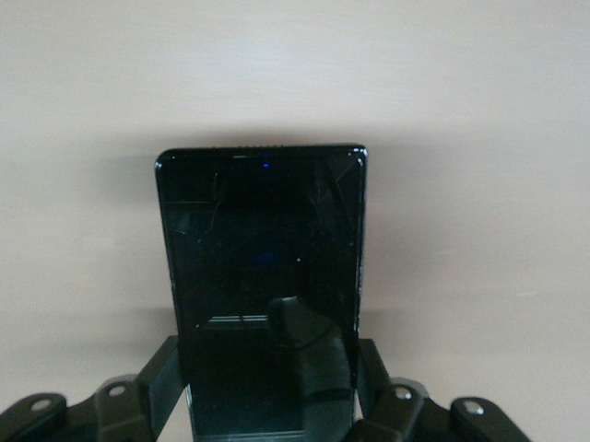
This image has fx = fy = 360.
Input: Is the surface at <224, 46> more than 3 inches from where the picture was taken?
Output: yes
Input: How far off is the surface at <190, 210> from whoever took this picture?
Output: ~4.8 inches
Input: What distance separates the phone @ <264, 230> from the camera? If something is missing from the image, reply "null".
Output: ~4.9 inches
